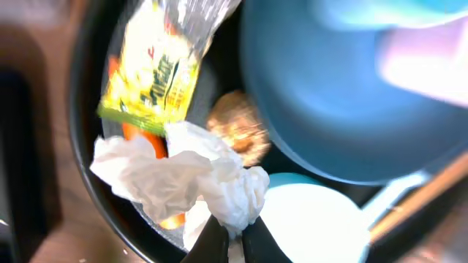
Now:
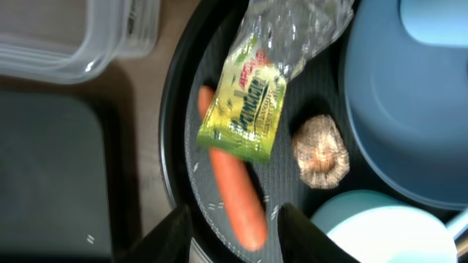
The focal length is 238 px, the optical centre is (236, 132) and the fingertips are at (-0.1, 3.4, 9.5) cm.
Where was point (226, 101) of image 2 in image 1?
[133, 73]
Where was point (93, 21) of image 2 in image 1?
out of view
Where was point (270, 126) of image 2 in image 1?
[183, 101]
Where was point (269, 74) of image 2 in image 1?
[179, 46]
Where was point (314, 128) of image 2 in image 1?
[228, 105]
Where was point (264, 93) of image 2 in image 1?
[175, 67]
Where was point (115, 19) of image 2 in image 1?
out of view
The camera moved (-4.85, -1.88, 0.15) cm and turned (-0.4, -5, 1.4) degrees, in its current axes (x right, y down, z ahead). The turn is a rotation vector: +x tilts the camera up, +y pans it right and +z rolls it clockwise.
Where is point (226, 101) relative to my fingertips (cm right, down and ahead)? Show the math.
In image 1: (133, 73)
Lens distortion: small
With the camera's turn undone = (133, 73) rotated by (0.4, 5, -1.4) degrees = (155, 75)
Shift in x = 155 - 226 = -71 px
Pixels from centre = 155 - 236 = -81 px
Depth = (focal length * move right - pixels from centre * move ahead) / shift = (238 * (-4.85) - (-81) * 0.15) / (-71) = (-1154.3 - (-12.15)) / (-71) = -1142.15 / (-71) = 16.1 cm
Right of the camera = (x - centre x) * depth / focal length = (226 - 236) * 16.1 / 238 = -0.7 cm
Down from the camera = (y - centre y) * depth / focal length = (101 - 132) * 16.1 / 238 = -2.1 cm
From the fingertips = (right, down, depth) - fingertips = (-0.7, -2.1, 16.1) - (-0.1, 3.4, 9.5) = (-0.6, -5.5, 6.6) cm
Is that point where the fingertips would close? no
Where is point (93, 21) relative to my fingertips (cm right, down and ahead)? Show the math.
In image 1: out of view, so can't triangulate
Depth ≈ 9.0 cm
Right of the camera = (x - centre x) * depth / focal length = (93 - 236) * 9.0 / 238 = -5.4 cm
Down from the camera = (y - centre y) * depth / focal length = (21 - 132) * 9.0 / 238 = -4.2 cm
From the fingertips = (right, down, depth) - fingertips = (-5.4, -4.2, 9.0) - (-0.1, 3.4, 9.5) = (-5.3, -7.6, -0.5) cm
Is that point where the fingertips would close? no
